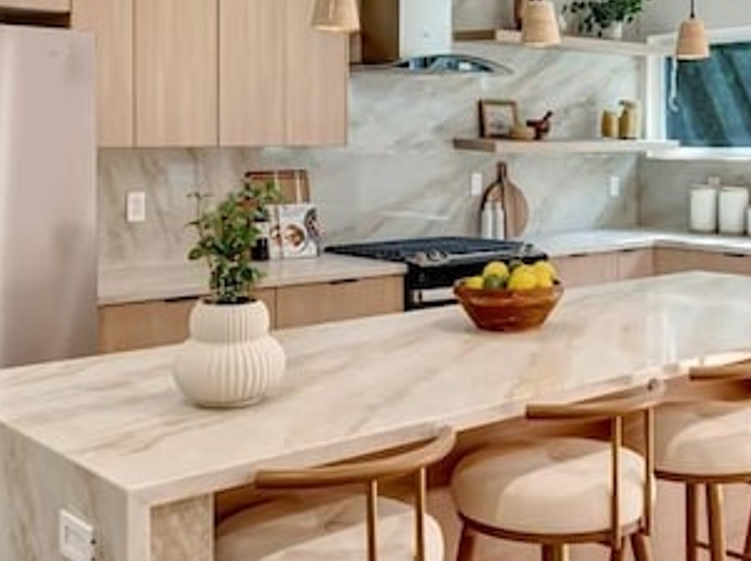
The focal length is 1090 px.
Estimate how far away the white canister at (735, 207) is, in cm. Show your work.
Edge pixels: (733, 185), (733, 235)
Physical span ≈ 26.6 cm
Span in the image = 235 − 185 = 50 px
Distance = focal length × physical span / span in the image = 1090 × 26.6 / 50 = 579.9 cm
